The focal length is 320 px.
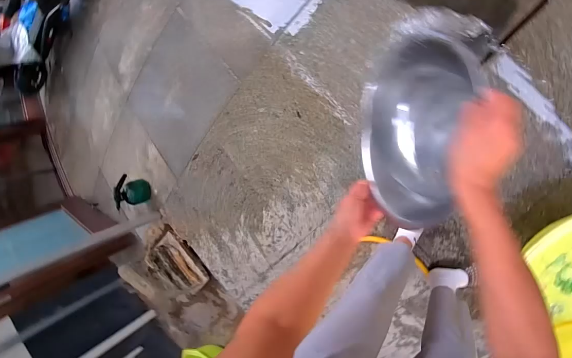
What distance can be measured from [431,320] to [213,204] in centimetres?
101.9

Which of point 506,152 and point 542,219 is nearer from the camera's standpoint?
point 506,152

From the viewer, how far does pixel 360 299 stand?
620mm

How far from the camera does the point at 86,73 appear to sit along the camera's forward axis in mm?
1973

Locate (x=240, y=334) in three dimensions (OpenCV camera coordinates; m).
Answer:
(-0.063, 0.189, 0.352)

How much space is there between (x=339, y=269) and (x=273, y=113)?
31.05 inches

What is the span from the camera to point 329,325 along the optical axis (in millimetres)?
553

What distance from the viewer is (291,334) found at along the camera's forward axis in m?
0.384

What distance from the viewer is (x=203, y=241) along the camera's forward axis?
1.502m

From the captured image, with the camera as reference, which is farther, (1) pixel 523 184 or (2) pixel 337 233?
(1) pixel 523 184

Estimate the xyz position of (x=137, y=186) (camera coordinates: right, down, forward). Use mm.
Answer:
(-790, 51, 1544)

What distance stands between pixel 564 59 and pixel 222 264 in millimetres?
1620

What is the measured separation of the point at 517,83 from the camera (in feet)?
2.432

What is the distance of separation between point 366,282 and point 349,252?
217 millimetres

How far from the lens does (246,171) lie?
1292 mm

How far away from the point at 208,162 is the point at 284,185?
38.5cm

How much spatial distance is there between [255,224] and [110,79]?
1.334 meters

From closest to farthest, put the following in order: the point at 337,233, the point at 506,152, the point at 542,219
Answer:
the point at 506,152 < the point at 337,233 < the point at 542,219

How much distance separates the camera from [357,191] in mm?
595

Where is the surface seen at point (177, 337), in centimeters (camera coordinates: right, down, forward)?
(-79.3, 107.8, 190.0)

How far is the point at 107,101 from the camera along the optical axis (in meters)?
1.740

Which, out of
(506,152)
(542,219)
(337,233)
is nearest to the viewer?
(506,152)

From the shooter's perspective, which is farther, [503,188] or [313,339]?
[503,188]
